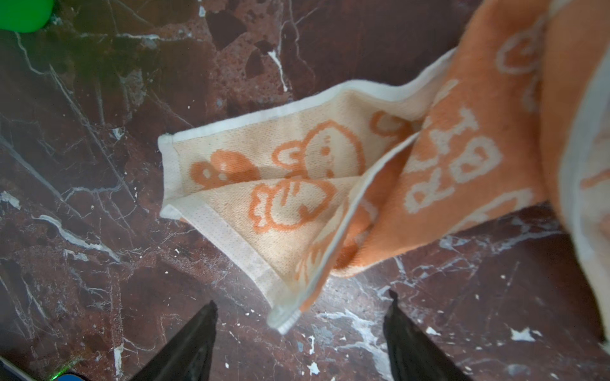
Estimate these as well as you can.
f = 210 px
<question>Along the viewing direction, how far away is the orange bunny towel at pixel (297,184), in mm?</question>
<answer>Roughly 139 mm from the viewpoint.</answer>
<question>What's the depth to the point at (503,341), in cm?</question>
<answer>Depth: 13.6 cm.</answer>
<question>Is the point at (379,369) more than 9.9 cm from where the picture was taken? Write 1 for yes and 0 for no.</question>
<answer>1</answer>
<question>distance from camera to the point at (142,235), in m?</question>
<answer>Approximately 0.200 m.</answer>
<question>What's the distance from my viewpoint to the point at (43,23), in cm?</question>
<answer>The depth is 18.2 cm.</answer>
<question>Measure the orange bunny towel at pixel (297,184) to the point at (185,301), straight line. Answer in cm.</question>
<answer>Best guess: 15.6 cm.</answer>
